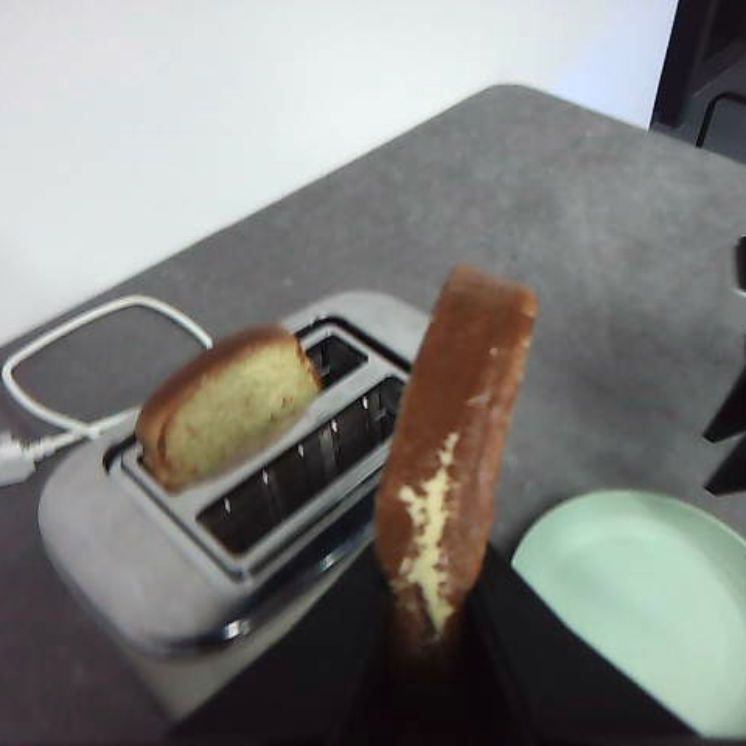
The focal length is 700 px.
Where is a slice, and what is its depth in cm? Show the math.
Location: (233, 400)
Opposite edges: (143, 450), (306, 356)
Size in the image = √((306 - 143)² + (450 - 356)²) = 188 px
Physical size ≈ 10.0 cm
Depth = focal length × physical size / size in the image = 700 × 10.0 / 188 = 37.2 cm
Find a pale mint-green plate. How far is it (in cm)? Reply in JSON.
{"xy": [651, 578], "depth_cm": 53.2}
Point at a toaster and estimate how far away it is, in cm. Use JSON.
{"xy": [185, 571], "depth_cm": 33.3}
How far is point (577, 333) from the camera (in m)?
0.728
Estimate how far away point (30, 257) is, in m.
0.679
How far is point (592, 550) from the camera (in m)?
0.549
